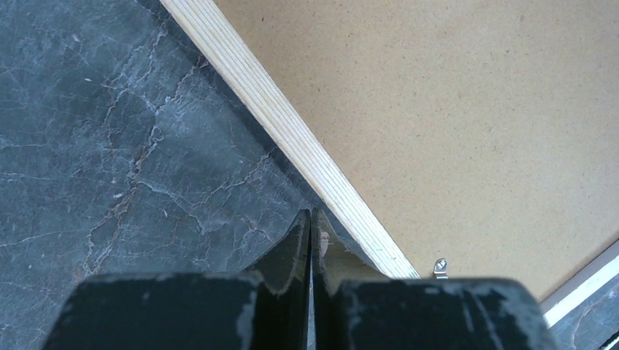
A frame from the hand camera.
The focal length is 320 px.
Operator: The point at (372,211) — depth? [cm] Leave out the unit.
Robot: 16.8
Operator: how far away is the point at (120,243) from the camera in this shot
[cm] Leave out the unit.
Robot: 15.0
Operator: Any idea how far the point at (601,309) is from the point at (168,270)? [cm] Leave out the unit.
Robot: 32.3
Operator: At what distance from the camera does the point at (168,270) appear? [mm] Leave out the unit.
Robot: 159
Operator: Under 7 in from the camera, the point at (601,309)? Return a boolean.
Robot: false
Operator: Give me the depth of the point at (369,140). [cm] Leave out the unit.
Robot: 15.7
